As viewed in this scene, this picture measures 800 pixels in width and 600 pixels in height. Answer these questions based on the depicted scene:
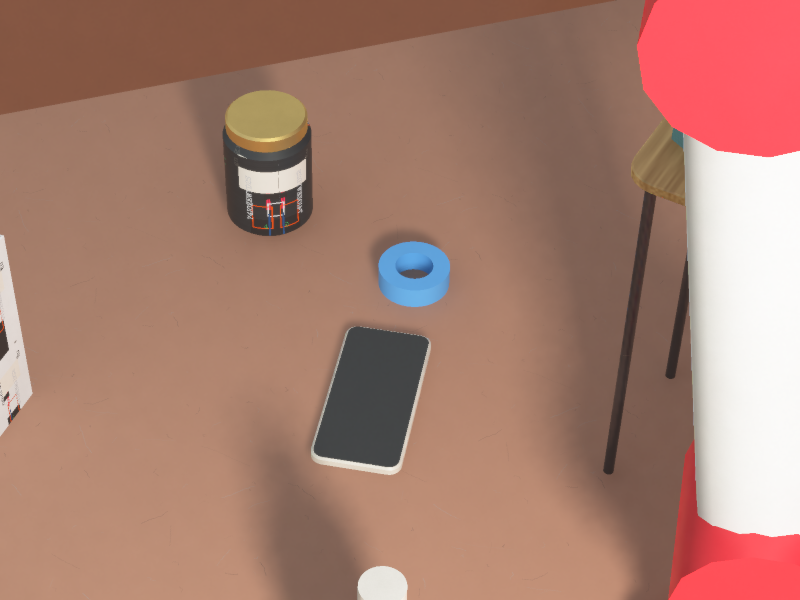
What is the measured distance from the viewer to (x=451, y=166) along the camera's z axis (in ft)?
5.363

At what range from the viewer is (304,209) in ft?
5.102

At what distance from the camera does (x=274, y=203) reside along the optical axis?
1529mm

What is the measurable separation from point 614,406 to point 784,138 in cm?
52.4

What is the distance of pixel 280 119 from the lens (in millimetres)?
1504

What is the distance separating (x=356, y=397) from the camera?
141.7 cm

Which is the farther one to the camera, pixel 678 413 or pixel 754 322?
pixel 678 413

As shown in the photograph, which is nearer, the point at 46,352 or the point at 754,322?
the point at 754,322

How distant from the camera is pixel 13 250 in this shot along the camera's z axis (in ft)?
5.064

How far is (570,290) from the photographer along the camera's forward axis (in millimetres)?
1521

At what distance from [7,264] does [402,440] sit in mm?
326

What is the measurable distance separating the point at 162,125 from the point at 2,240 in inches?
15.27

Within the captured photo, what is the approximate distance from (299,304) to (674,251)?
329mm

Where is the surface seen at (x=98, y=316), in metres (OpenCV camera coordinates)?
(-0.249, 0.014, 1.488)

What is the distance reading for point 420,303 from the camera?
4.924ft

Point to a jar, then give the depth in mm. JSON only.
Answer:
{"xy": [268, 163], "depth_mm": 1498}

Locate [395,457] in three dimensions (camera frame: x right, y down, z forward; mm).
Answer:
(-3, 120, 1373)

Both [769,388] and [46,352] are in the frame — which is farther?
[46,352]
